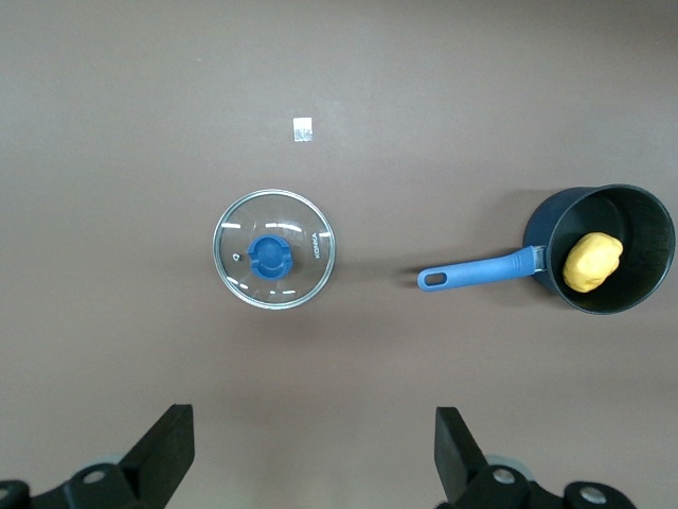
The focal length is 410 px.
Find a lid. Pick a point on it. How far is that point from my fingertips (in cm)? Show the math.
Where the fingertips would meet: at (316, 414), depth ≈ 16.4 cm
Lid: at (273, 263), depth ≈ 53.7 cm
Ahead = object depth - fingertip depth = 53.7 - 16.4 = 37.3 cm
Right of the fingertips ≈ -7.9 cm
Down from the fingertips ≈ -5.7 cm
Total distance = sqrt(ahead^2 + right^2 + down^2) = sqrt(37.3^2 + (-7.9)^2 + (-5.7)^2) = 38.6 cm
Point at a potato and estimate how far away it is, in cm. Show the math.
Location: (592, 263)
Edge pixels: (569, 286), (613, 237)
Span in the image = sqrt((613 - 569)^2 + (286 - 237)^2) = 66 px
Real span ≈ 8.6 cm
Distance from the camera = focal length * real span / span in the image = 410 * 8.6 / 66 = 53.4 cm
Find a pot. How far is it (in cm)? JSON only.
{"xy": [626, 228], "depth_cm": 57.6}
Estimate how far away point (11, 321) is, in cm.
59.3
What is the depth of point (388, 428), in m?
0.65
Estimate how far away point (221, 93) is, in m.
0.54
